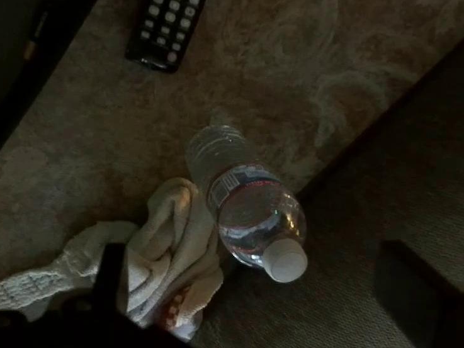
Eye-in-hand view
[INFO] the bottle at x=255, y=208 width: 58 millimeters.
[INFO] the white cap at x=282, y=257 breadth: 28 millimeters.
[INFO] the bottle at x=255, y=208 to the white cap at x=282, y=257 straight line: 46 millimeters.
